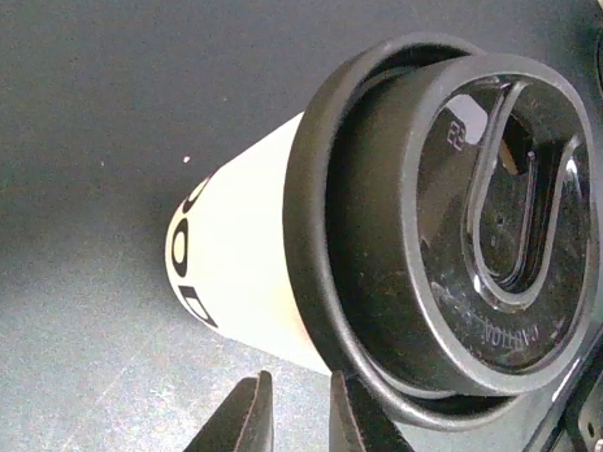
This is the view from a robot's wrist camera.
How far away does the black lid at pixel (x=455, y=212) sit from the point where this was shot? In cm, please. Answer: Maybe 9.8 centimeters.
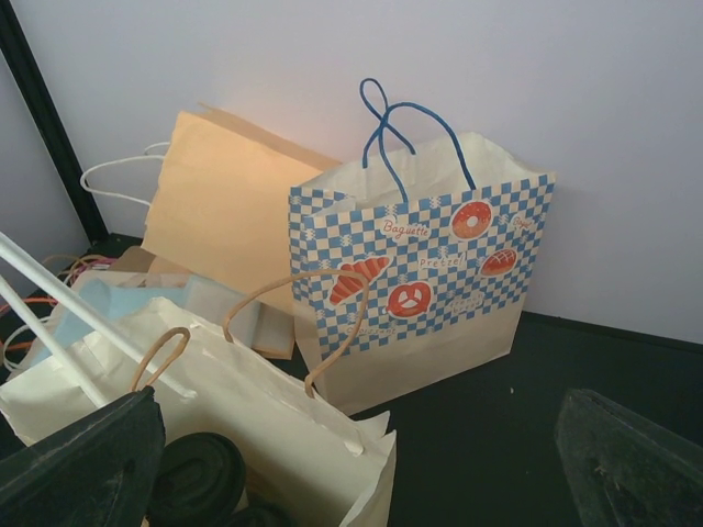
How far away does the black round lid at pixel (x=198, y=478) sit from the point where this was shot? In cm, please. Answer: Maybe 36.0 centimeters.
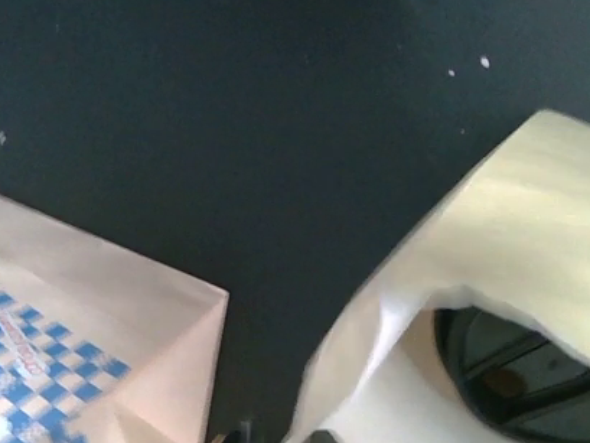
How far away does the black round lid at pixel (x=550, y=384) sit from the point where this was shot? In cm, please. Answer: Maybe 19.1 centimeters.
